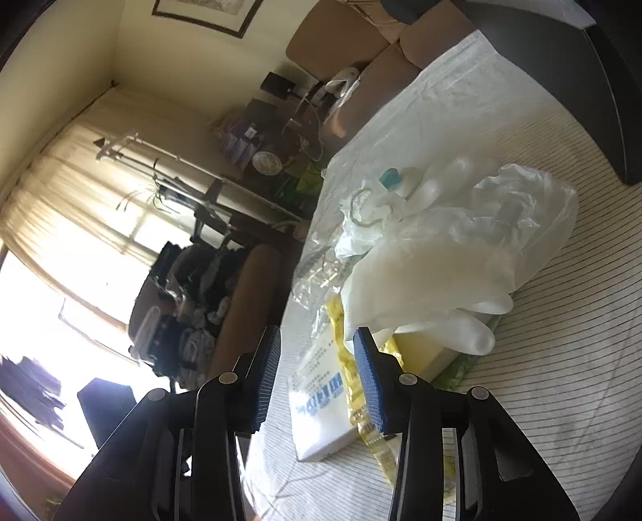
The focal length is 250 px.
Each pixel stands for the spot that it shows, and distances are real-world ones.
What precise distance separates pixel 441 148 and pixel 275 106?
5.937 feet

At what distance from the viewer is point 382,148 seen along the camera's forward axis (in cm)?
42.4

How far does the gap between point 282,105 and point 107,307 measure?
1940 mm

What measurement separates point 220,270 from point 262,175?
1097 mm

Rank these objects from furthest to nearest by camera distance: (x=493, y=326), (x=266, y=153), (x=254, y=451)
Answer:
1. (x=266, y=153)
2. (x=254, y=451)
3. (x=493, y=326)

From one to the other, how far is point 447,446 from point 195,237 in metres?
1.643

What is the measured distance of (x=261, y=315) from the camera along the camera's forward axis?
92.3 centimetres

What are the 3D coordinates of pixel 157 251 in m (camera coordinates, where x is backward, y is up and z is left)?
(-1.471, 0.102, 1.105)

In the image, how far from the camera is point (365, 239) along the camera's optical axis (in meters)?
0.209

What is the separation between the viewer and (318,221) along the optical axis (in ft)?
1.847

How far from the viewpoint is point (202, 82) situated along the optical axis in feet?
5.006

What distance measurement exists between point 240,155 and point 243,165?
0.091 meters

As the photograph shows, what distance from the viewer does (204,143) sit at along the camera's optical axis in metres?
1.739

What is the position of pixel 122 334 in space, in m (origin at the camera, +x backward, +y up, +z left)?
(-1.195, -0.435, 1.246)

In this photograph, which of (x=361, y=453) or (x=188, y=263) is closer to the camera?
(x=361, y=453)

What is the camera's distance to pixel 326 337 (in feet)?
0.911

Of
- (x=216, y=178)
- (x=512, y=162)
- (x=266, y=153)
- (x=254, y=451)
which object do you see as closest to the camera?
(x=512, y=162)

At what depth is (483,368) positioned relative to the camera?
0.132 m

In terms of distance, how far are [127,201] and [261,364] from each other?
6.275 ft

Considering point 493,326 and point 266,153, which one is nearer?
point 493,326

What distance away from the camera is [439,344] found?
5.68 inches

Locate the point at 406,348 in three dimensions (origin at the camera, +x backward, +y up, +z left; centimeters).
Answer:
(-17.0, -6.1, -6.7)
